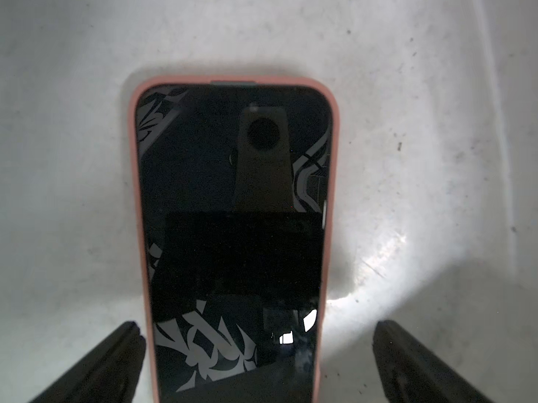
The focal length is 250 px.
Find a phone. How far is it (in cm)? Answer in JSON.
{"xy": [233, 140], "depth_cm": 8.7}
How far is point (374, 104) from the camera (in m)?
0.09
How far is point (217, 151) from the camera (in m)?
0.09
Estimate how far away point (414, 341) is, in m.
0.08
